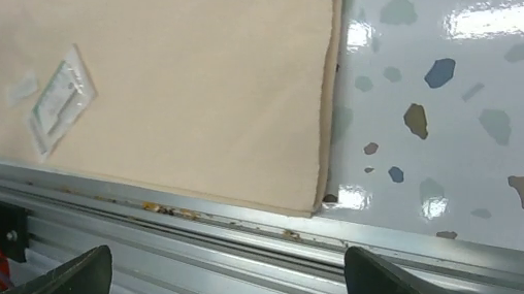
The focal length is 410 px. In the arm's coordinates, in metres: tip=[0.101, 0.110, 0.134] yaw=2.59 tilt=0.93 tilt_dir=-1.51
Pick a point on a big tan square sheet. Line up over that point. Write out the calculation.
Big tan square sheet: pixel (203, 45)
Going straight down, the gripper lands at: (353, 209)
Error right in the image: about -0.108 m
Error up in the image: about 0.107 m
Image right, in the arm's axes = (cos(yaw), sin(yaw)) = (cos(2.59), sin(2.59)) = (-0.852, 0.524)
Image up, in the arm's axes = (-sin(yaw), cos(yaw)) = (-0.524, -0.852)
Move = error right * image right + error up * image up = -0.108 * (-0.852, 0.524) + 0.107 * (-0.524, -0.852) = (0.036, -0.148) m
Goal = tip + move = (0.101, 0.110) + (0.036, -0.148) = (0.137, -0.038) m
Length of the move = sqrt(0.036^2 + (-0.148)^2) = 0.152 m
Lined up before the move (within 0.02 m)? 0.152 >= 0.02, so no
